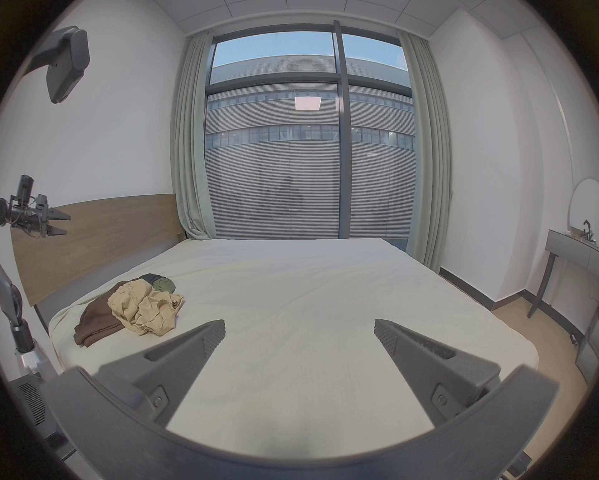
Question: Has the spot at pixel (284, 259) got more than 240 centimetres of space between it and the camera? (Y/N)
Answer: N.

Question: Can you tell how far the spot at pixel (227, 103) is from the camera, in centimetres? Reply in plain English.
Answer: Seen from the camera, the spot at pixel (227, 103) lies at a depth of 126.8 centimetres.

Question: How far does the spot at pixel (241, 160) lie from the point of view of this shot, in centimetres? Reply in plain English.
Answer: In this image, the depth of the spot at pixel (241, 160) is roughly 144.0 centimetres.

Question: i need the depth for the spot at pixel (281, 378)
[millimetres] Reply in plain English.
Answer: The spot at pixel (281, 378) appears at a camera distance of 304 millimetres.

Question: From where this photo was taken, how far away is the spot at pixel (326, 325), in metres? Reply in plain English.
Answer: Along the camera's viewing axis, the spot at pixel (326, 325) is 0.469 metres out.

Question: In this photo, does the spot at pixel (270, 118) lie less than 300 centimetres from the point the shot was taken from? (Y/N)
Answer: Y.

